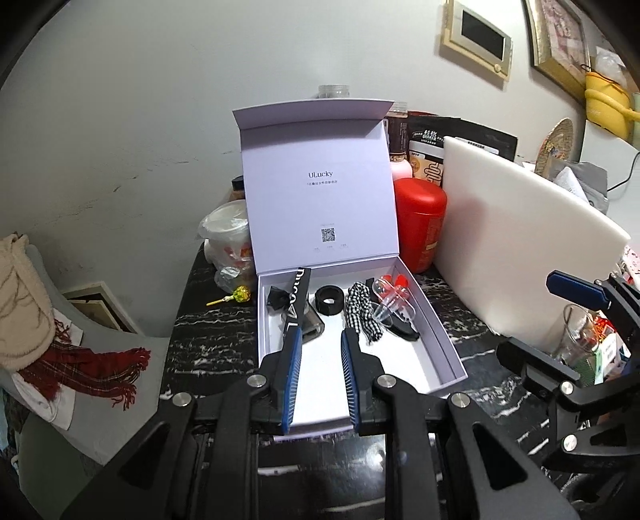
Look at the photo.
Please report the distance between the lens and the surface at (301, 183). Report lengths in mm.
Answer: approximately 338 mm
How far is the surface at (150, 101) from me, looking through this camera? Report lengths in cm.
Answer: approximately 33.0 cm
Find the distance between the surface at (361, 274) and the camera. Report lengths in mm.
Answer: approximately 390 mm
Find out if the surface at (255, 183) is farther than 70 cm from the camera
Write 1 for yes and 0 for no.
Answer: 0
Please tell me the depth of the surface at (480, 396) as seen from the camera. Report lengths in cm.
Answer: approximately 24.4 cm
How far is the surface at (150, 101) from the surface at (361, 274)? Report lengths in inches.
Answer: approximately 22.1 in
